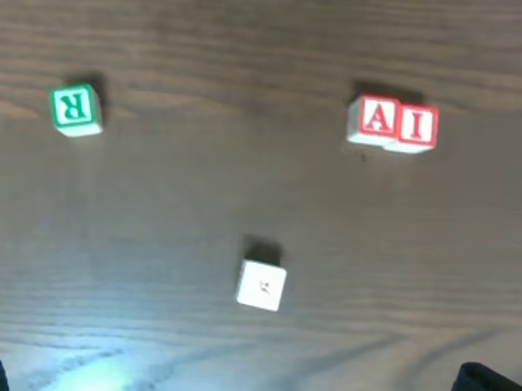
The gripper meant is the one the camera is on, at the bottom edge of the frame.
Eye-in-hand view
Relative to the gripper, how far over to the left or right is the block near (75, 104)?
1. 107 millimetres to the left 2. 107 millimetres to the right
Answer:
1. 107 millimetres to the left
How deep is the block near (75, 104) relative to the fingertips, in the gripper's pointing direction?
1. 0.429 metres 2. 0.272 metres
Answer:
2. 0.272 metres
